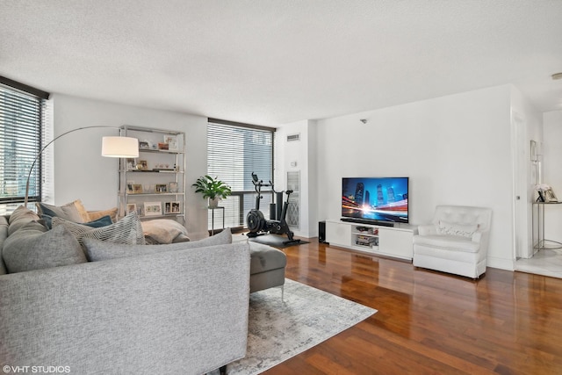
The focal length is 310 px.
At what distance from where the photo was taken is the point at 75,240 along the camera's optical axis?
149cm

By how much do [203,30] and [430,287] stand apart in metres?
3.50

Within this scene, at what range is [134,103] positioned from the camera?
195 inches

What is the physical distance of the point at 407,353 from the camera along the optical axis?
212 cm

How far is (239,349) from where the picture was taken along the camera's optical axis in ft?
6.05

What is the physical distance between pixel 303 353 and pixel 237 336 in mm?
577

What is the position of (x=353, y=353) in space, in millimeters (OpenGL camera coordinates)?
(504, -1155, -2133)

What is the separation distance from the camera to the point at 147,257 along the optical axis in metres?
1.54

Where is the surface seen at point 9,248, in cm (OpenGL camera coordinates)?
(-128, -29, -145)

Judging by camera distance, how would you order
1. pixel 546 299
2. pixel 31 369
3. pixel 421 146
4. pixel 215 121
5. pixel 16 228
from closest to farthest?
pixel 31 369 → pixel 16 228 → pixel 546 299 → pixel 421 146 → pixel 215 121

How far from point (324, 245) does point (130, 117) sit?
406 centimetres

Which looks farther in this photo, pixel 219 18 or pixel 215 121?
pixel 215 121

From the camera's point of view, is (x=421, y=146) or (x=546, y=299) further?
(x=421, y=146)

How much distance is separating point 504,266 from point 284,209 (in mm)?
3547

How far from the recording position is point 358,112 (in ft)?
18.9

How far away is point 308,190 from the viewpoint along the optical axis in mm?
6355

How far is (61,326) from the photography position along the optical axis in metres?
1.30

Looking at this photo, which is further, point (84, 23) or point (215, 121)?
point (215, 121)

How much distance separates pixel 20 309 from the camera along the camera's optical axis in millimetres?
1217

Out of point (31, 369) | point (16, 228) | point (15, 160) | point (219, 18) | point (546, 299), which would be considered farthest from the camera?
point (15, 160)

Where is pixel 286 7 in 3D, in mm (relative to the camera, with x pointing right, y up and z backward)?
(42, 1330, -2264)

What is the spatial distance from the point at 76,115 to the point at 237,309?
4.35m

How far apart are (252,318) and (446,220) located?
3.23 meters
